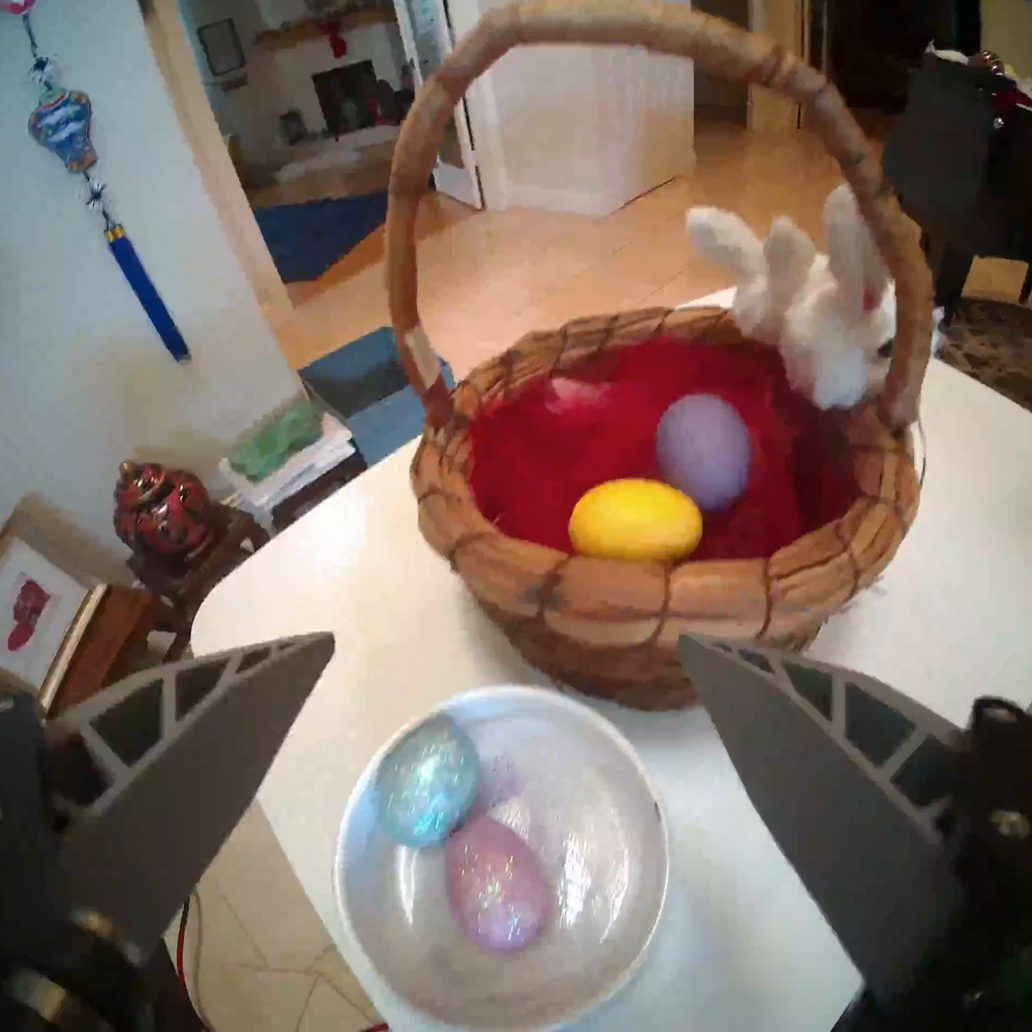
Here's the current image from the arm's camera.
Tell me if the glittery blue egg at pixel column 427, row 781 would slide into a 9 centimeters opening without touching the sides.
Yes.
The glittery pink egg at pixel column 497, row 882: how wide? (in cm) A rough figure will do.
That'd be about 5 centimeters.
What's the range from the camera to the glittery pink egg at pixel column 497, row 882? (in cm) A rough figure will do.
About 19 centimeters.
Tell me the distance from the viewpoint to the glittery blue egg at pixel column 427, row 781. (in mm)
Close to 213 millimeters.
